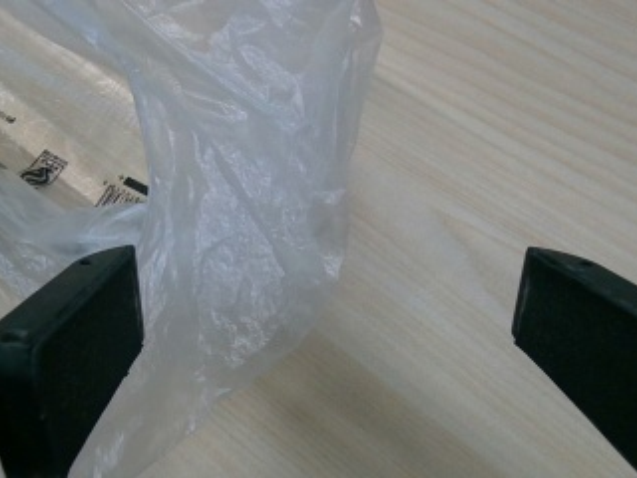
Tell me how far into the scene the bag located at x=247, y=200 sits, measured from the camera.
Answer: The camera is 17.7 cm from the bag located at x=247, y=200.
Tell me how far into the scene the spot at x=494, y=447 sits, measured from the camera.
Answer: The camera is 15.5 cm from the spot at x=494, y=447.
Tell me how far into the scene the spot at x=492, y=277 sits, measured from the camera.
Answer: The camera is 17.4 cm from the spot at x=492, y=277.
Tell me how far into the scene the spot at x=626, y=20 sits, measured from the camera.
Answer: The camera is 21.4 cm from the spot at x=626, y=20.
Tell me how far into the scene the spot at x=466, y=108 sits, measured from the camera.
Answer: The camera is 19.9 cm from the spot at x=466, y=108.
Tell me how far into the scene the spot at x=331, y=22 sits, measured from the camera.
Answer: The camera is 21.0 cm from the spot at x=331, y=22.
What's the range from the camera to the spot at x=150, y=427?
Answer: 15.5 cm.
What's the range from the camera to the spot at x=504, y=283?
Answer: 17.3 cm or so.
